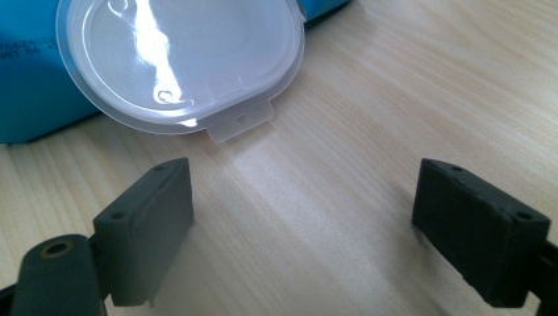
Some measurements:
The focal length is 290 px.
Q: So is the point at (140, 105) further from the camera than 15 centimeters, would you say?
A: Nope.
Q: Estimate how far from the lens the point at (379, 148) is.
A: 11.7 centimeters.
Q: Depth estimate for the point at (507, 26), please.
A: 15.1 centimeters.
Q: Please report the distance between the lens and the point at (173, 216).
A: 7.7 centimeters.
